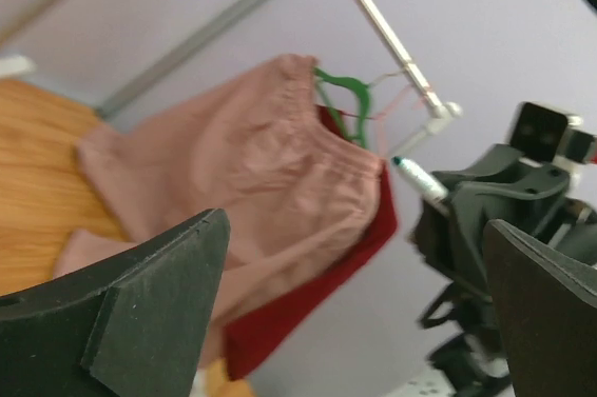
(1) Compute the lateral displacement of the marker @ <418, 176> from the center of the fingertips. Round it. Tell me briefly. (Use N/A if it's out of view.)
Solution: The side offset from the fingertips to the marker @ <418, 176> works out to 0.03 meters right.
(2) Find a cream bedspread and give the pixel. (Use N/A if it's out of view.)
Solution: N/A
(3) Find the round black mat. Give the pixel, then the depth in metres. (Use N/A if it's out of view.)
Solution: N/A
